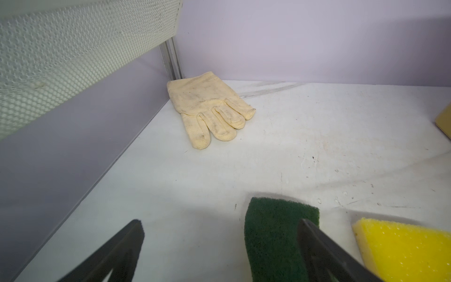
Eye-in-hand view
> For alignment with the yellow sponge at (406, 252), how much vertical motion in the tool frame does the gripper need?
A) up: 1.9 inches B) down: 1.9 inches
B)
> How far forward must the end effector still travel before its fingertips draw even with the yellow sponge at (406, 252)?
0.5 inches
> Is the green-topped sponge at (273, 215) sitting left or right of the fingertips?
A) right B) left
A)
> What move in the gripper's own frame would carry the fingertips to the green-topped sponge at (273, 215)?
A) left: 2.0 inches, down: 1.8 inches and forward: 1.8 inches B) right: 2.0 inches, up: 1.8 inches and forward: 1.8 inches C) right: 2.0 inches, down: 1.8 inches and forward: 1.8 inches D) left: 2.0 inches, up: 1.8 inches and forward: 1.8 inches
C)
